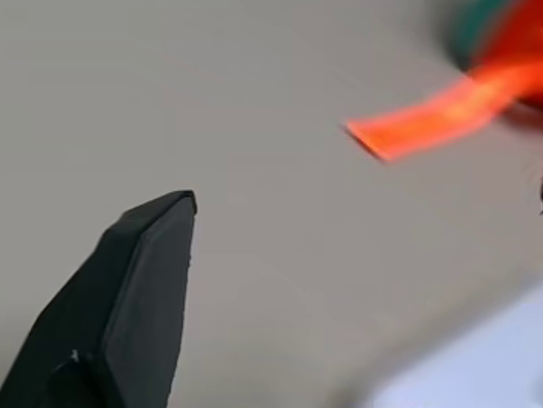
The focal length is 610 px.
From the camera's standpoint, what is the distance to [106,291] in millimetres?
90

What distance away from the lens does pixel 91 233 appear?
23.4 centimetres

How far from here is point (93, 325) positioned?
84mm

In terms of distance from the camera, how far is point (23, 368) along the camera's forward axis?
0.08 metres

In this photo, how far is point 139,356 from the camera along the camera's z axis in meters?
0.09
